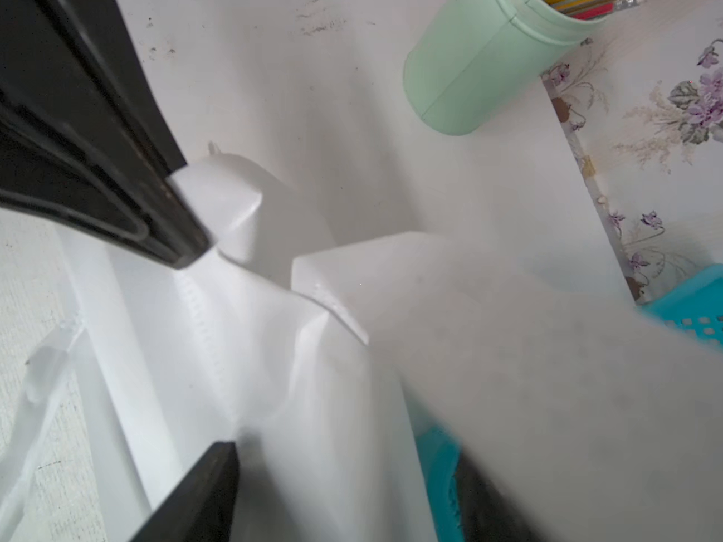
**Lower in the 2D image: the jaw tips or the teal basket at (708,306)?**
the jaw tips

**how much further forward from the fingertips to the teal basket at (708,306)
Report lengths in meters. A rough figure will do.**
0.23 m

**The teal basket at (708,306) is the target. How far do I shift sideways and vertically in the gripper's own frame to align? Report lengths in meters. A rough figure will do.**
0.34 m right, 0.11 m down

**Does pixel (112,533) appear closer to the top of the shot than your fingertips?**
no

